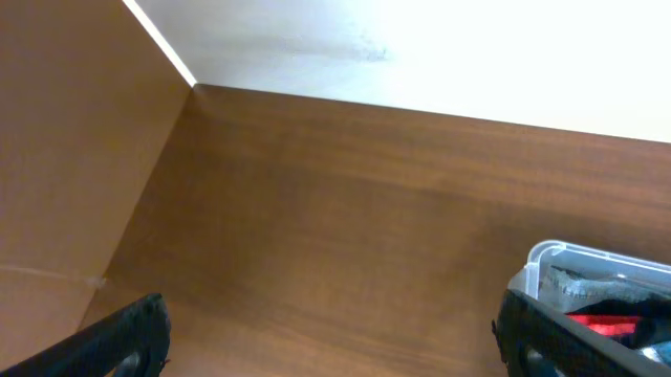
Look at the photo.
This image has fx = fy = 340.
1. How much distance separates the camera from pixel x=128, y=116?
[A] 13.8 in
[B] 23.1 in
B
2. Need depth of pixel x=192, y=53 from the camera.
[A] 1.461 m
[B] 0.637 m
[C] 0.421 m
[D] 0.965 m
B
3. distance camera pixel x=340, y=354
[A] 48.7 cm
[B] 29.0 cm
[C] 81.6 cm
A
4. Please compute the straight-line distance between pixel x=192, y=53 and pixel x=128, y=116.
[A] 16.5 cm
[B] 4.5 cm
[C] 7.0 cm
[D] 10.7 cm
A
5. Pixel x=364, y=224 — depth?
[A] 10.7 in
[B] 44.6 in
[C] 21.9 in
C
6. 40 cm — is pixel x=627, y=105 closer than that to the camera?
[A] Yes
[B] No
B
